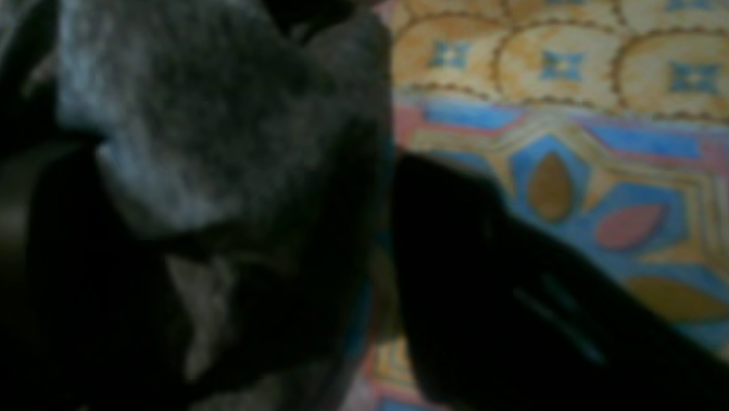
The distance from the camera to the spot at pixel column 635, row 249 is 14.4 centimeters.
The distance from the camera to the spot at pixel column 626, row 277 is 14.1 centimeters.
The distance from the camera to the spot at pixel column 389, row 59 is 17.7 centimeters.
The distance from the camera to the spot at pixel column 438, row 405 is 12.2 centimeters.
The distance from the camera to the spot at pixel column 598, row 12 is 18.5 centimeters.
